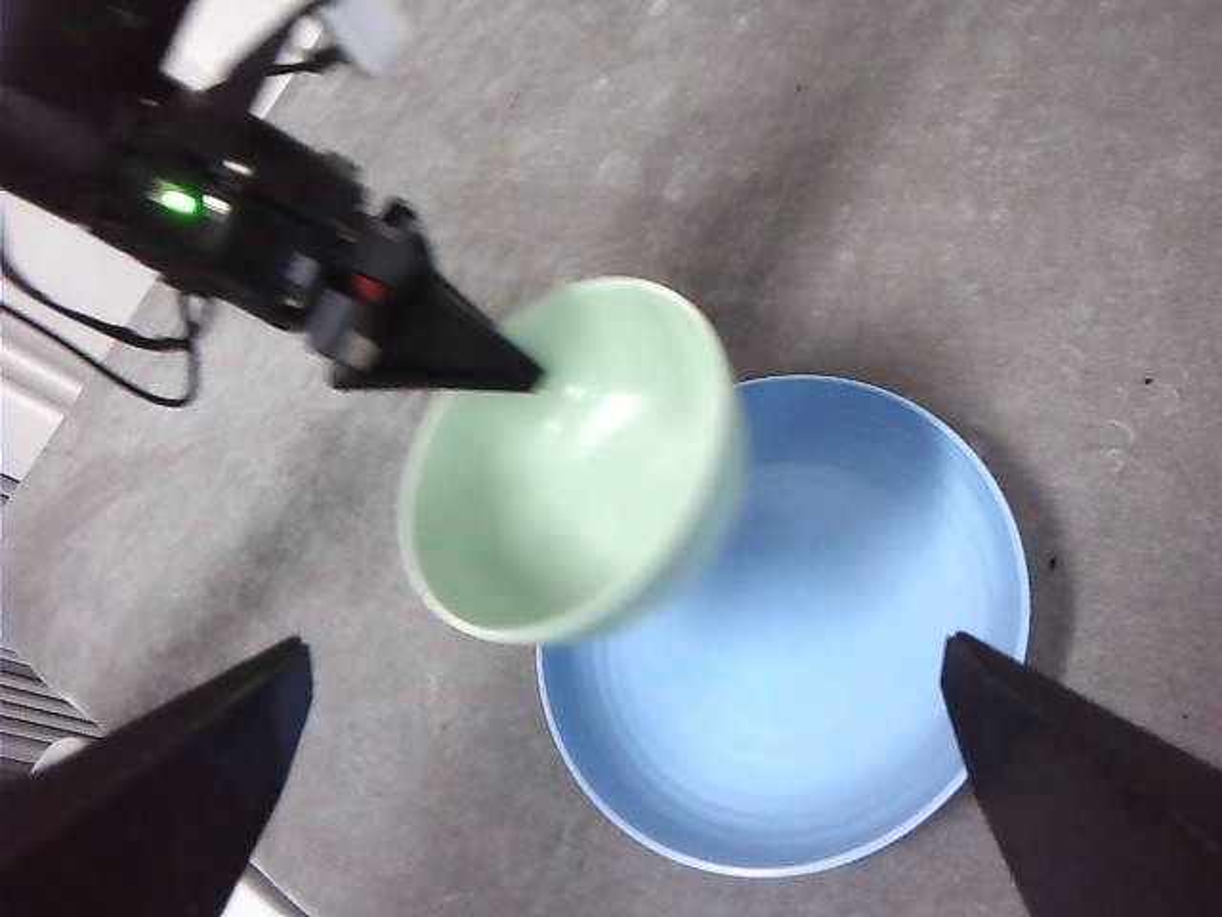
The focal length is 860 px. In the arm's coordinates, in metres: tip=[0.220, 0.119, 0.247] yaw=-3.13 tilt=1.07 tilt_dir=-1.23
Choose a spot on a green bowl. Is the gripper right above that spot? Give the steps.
Green bowl: pixel (562, 505)
Going straight down, the gripper lands at: (971, 888)
Offset right in the picture ≈ -0.117 m
Offset up in the picture ≈ 0.140 m
Picture right, in the arm's axes = (cos(yaw), sin(yaw)) = (cos(-3.13), sin(-3.13)) = (-1.000, -0.012)
Picture up, in the arm's axes = (-sin(yaw), cos(yaw)) = (0.012, -1.000)
Move = offset right * picture right + offset up * picture up = -0.117 * (-1.000, -0.012) + 0.140 * (0.012, -1.000) = (0.119, -0.139) m
Target = tip + move = (0.220, 0.119) + (0.119, -0.139) = (0.339, -0.020) m
Distance to move = sqrt(0.119^2 + (-0.139)^2) = 0.183 m
Lined up (within 0.02 m)? 0.183 >= 0.02, so no
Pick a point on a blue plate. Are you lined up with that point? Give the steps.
Blue plate: pixel (757, 726)
Going straight down, the gripper lands at: (971, 888)
Offset right in the picture ≈ -0.065 m
Offset up in the picture ≈ 0.059 m
Picture right, in the arm's axes = (cos(yaw), sin(yaw)) = (cos(-3.13), sin(-3.13)) = (-1.000, -0.012)
Picture up, in the arm's axes = (-sin(yaw), cos(yaw)) = (0.012, -1.000)
Move = offset right * picture right + offset up * picture up = -0.065 * (-1.000, -0.012) + 0.059 * (0.012, -1.000) = (0.066, -0.058) m
Target = tip + move = (0.220, 0.119) + (0.066, -0.058) = (0.286, 0.061) m
Distance to move = sqrt(0.066^2 + (-0.058)^2) = 0.088 m
Lined up (within 0.02 m)? 0.088 >= 0.02, so no
